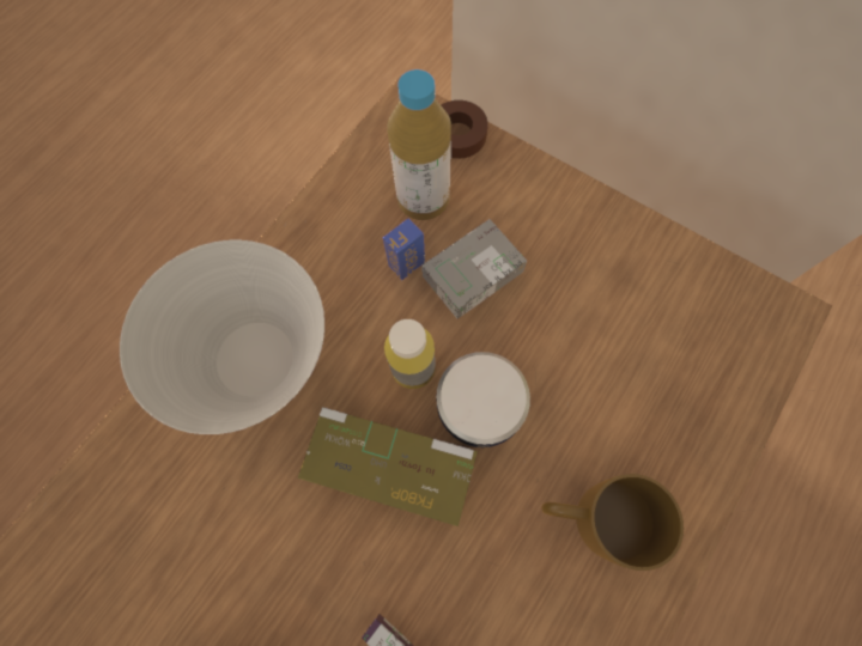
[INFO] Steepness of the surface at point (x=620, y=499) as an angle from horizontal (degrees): 0°
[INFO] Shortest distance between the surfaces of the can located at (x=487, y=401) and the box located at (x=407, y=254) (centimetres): 11 cm
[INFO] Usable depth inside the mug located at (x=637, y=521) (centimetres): 6 cm
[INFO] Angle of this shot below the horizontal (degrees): 71°
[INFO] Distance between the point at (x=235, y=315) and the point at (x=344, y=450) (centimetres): 18 cm
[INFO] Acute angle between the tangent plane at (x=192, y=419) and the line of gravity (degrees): 28°
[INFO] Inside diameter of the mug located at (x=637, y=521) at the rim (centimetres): 7 cm
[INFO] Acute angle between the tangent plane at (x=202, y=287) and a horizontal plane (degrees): 61°
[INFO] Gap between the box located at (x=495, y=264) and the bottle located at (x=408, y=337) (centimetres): 4 cm
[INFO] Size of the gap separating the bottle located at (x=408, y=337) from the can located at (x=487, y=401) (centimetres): 1 cm
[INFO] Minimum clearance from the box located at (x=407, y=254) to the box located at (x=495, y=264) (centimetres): 1 cm
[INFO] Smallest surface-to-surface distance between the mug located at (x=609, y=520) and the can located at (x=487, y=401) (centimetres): 6 cm
